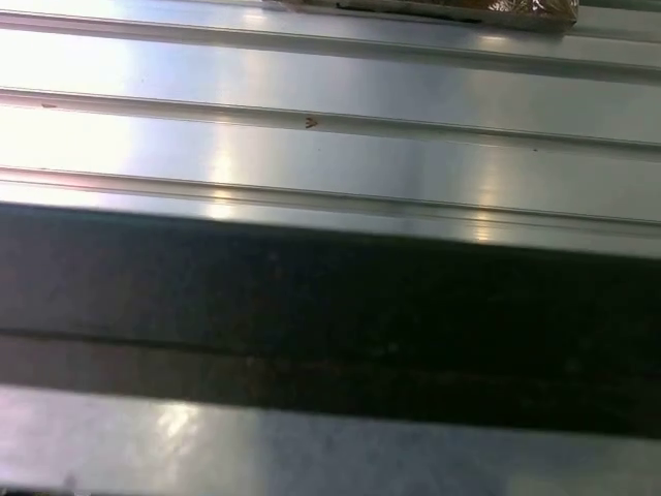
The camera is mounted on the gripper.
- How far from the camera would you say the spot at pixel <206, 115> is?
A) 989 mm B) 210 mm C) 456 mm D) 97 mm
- B
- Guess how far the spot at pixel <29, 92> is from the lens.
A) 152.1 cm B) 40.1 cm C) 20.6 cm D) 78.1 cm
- C
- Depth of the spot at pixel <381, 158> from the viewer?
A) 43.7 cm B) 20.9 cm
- B
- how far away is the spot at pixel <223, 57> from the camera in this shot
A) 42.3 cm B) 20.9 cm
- B
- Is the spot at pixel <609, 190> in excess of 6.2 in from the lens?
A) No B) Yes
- B
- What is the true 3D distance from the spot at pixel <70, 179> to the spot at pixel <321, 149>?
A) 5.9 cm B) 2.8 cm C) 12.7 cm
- C
